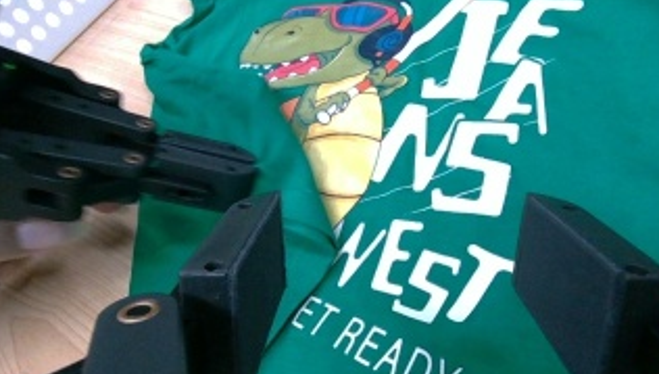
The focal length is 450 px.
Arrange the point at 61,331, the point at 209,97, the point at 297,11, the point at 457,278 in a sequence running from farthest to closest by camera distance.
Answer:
1. the point at 297,11
2. the point at 209,97
3. the point at 61,331
4. the point at 457,278

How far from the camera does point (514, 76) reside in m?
0.202

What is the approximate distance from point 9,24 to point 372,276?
34.5 centimetres

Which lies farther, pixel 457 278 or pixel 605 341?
pixel 457 278

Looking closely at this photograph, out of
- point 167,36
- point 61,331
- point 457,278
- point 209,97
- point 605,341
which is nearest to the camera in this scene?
point 605,341

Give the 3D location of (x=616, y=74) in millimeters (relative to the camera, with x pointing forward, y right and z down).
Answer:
(183, 120, -47)

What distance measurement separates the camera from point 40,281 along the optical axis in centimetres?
23.9

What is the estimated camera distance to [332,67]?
0.250m

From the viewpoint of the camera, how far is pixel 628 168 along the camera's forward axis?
0.523 ft

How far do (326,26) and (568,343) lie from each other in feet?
0.770

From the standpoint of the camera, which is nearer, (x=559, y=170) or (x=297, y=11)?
(x=559, y=170)

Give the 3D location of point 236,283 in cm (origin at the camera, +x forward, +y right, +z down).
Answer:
(7.3, -1.5, 1.5)

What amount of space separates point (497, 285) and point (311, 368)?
7.2cm

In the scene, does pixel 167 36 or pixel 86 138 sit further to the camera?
pixel 167 36

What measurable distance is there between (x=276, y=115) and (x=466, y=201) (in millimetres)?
107

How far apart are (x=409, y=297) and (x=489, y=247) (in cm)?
3.4

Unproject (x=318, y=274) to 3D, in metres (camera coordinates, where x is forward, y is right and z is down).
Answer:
(0.181, -0.004, 0.035)

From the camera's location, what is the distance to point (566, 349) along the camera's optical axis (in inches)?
3.17

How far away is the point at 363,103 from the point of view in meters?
0.225

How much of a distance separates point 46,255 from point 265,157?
0.442ft

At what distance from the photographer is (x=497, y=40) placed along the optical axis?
8.57 inches

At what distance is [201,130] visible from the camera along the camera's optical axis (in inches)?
9.96

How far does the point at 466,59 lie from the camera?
0.716ft
